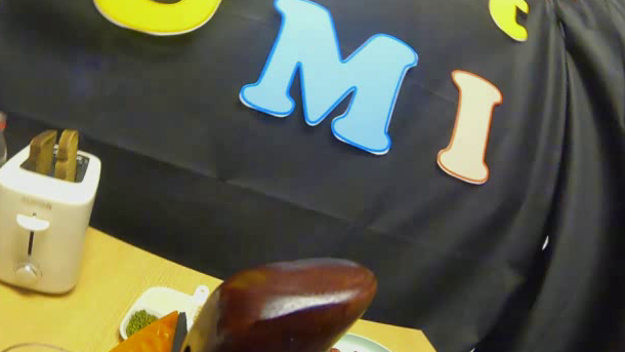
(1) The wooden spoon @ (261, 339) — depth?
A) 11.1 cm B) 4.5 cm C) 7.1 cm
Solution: B) 4.5 cm
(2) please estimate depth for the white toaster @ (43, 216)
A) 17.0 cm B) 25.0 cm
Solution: B) 25.0 cm
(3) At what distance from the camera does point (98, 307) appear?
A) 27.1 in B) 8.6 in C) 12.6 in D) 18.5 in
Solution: C) 12.6 in
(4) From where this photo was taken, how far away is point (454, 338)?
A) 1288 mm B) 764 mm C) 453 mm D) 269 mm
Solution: B) 764 mm
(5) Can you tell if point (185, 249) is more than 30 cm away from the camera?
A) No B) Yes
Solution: B) Yes
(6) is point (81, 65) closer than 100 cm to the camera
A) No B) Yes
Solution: B) Yes
